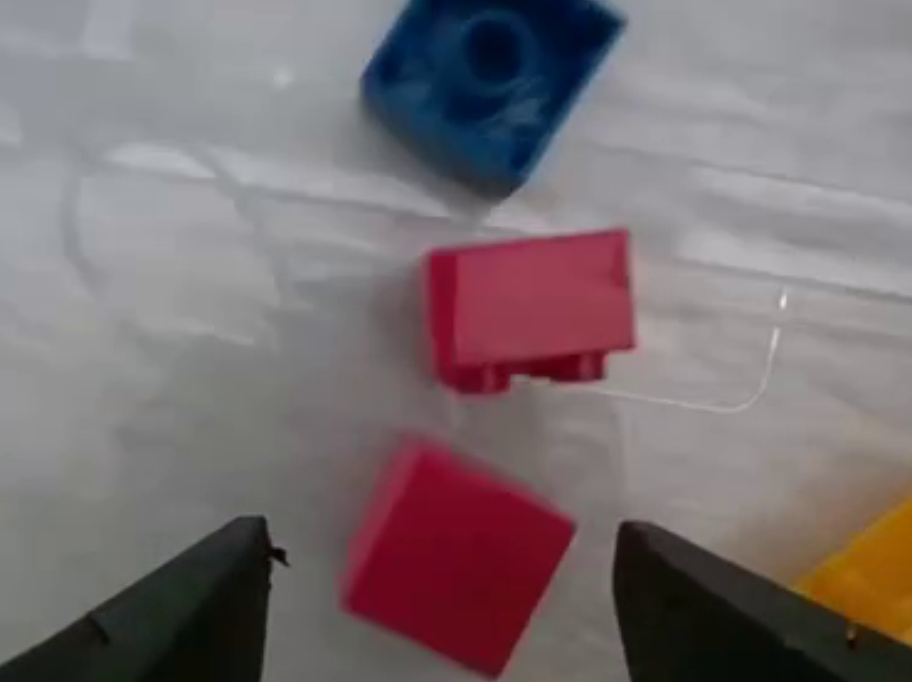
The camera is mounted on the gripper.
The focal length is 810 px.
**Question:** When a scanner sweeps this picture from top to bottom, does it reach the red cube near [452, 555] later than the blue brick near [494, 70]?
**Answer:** Yes

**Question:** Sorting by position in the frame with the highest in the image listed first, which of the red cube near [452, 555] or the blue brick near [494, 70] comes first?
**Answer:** The blue brick

